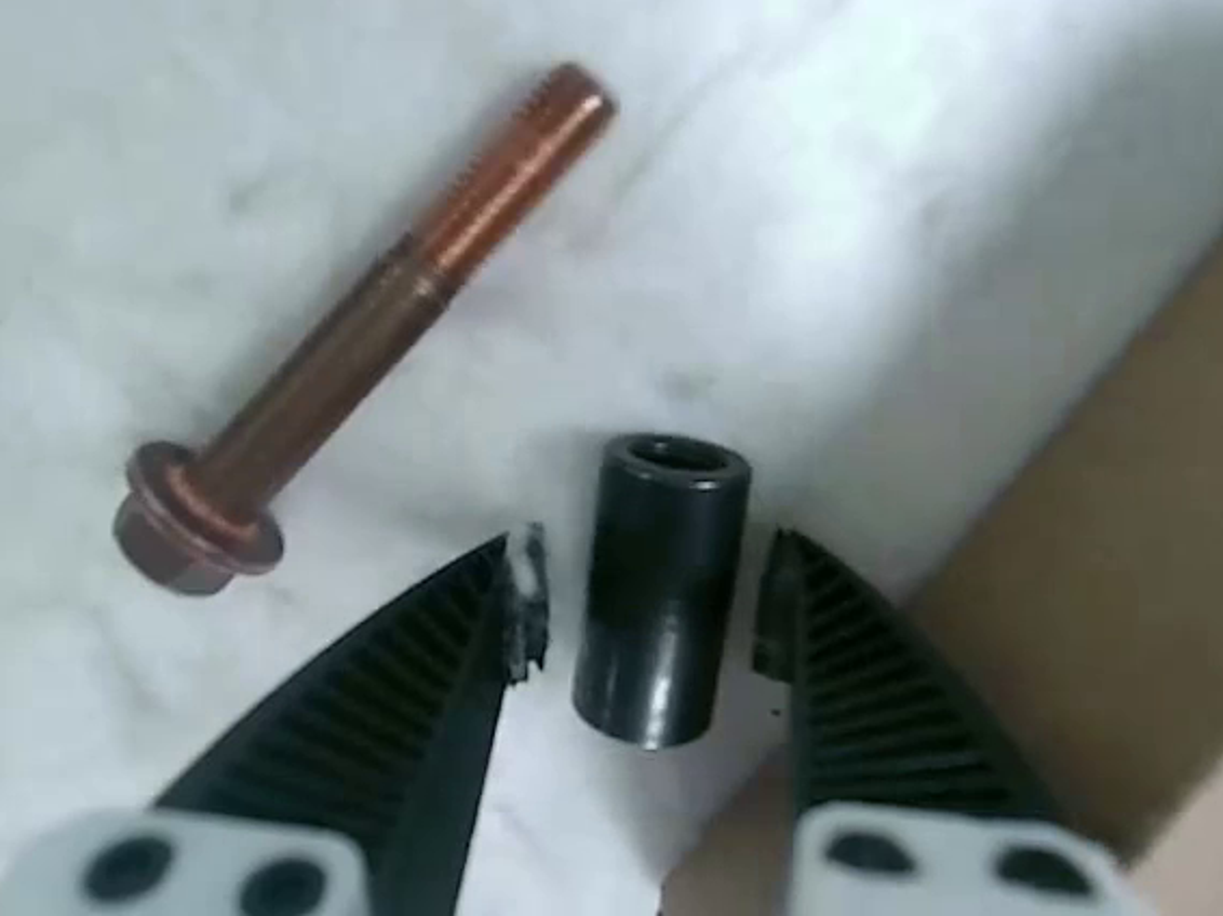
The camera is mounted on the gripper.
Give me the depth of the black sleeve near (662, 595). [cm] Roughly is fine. ~12 cm.
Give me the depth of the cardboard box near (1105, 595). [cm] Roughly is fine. ~10 cm.
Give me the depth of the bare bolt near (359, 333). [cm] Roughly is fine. ~11 cm.
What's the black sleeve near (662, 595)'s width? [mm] ~18 mm.
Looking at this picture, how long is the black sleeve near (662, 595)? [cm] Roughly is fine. ~4 cm.
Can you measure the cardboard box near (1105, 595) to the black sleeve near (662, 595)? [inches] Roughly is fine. ~2 in.
